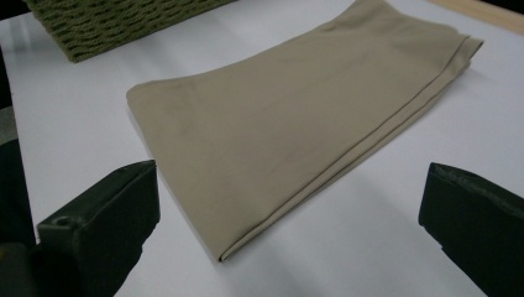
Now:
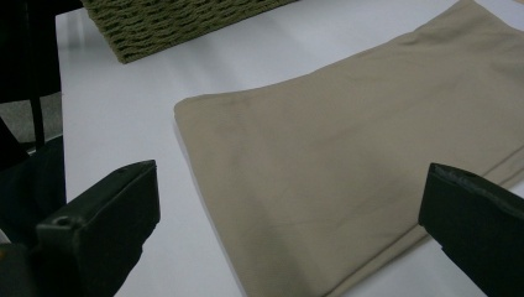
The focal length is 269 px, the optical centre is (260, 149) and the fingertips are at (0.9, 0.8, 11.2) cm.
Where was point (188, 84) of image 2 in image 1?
[138, 76]
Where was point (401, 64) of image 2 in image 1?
[321, 47]
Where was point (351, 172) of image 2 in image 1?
[282, 132]
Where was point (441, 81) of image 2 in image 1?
[353, 57]
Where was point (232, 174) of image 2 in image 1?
[182, 144]
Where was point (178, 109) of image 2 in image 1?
[130, 95]
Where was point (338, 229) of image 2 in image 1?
[271, 174]
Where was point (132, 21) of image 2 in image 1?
[80, 21]
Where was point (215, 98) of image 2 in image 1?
[163, 83]
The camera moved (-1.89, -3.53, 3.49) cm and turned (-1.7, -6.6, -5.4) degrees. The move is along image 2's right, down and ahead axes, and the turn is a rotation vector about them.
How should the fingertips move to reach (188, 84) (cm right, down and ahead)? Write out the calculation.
Same point in image 1: (138, 76)
Lens distortion: small
With the camera's turn undone = (138, 76) rotated by (1.7, 6.6, 5.4) degrees = (180, 61)
Shift in y = 61 - 84 = -23 px
Pixels from centre = 61 - 149 = -88 px
Depth = (focal length · move down - pixels from centre · move ahead) / shift = (269 · (-3.53) - (-88) · 3.49) / (-23) = (-949.57 - (-307.12)) / (-23) = -642.45 / (-23) = 27.9 cm
Right of the camera = (x - centre x) · depth / focal length = (188 - 260) · 27.9 / 269 = -7.5 cm
Down from the camera = (y - centre y) · depth / focal length = (84 - 149) · 27.9 / 269 = -6.7 cm
Offset = (right, down, depth) - fingertips = (-7.5, -6.7, 27.9) - (0.9, 0.8, 11.2) = (-8.4, -7.5, 16.7) cm
If I closed now, would that point be between the fingertips? no
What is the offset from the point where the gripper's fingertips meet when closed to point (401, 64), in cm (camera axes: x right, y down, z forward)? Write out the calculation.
Same point in image 1: (321, 47)
Lens distortion: small
With the camera's turn undone = (321, 47) rotated by (1.7, 6.6, 5.4) degrees = (366, 42)
Shift in x = 366 - 401 = -35 px
Pixels from centre = 366 - 260 = 106 px
Depth = (focal length · move right - pixels from centre · move ahead) / shift = (269 · (-1.89) - 106 · 3.49) / (-35) = (-508.41 - 369.94) / (-35) = -878.35 / (-35) = 25.1 cm
Right of the camera = (x - centre x) · depth / focal length = (401 - 260) · 25.1 / 269 = 13.2 cm
Down from the camera = (y - centre y) · depth / focal length = (64 - 149) · 25.1 / 269 = -7.9 cm
Offset = (right, down, depth) - fingertips = (13.2, -7.9, 25.1) - (0.9, 0.8, 11.2) = (12.3, -8.7, 13.9) cm
If I closed now, would that point be between the fingertips? no
